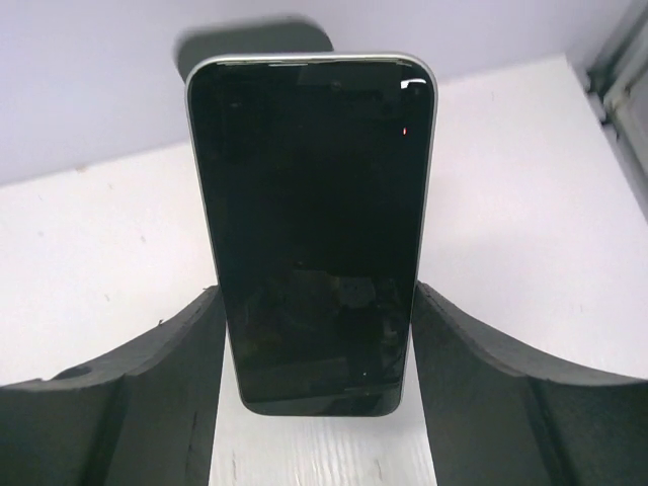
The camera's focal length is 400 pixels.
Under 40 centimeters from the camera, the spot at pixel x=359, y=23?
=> Yes.
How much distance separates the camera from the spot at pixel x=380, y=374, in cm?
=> 16
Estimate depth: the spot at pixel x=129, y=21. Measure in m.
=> 0.22
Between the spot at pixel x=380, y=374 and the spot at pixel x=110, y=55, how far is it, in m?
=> 0.24
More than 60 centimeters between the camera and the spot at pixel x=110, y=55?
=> No.
